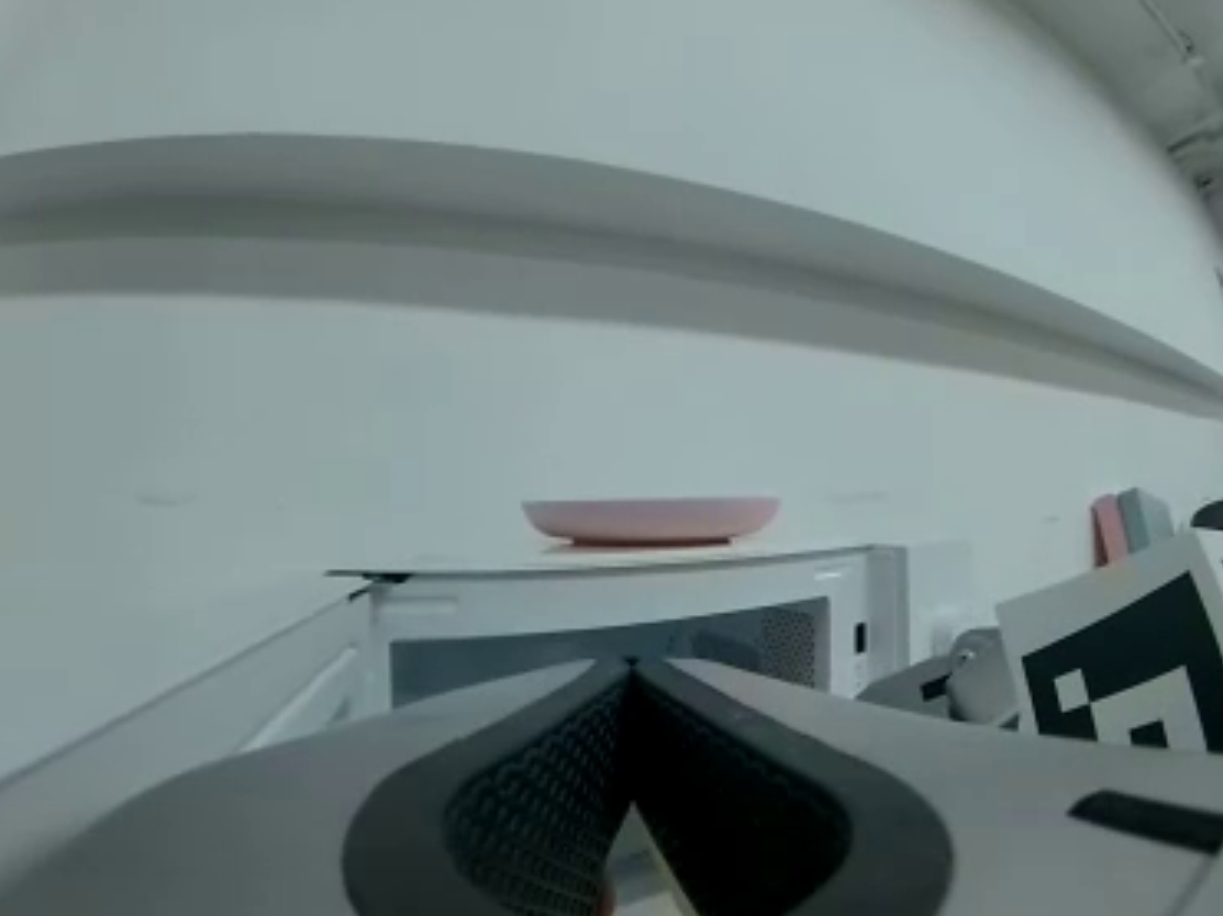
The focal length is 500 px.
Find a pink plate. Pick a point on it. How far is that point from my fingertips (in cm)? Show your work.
Where the fingertips would meet: at (662, 635), depth ≈ 11.0 cm
Pink plate: at (575, 518), depth ≈ 38.7 cm
Ahead = object depth − fingertip depth = 38.7 − 11.0 = 27.7 cm
Right of the fingertips ≈ -5.0 cm
Down from the fingertips ≈ 3.6 cm
Straight-line distance = √(ahead² + right² + down²) = √(27.7² + (-5.0)² + 3.6²) = 28.4 cm
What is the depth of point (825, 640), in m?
0.317
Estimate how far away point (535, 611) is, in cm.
23.6
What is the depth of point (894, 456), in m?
0.868
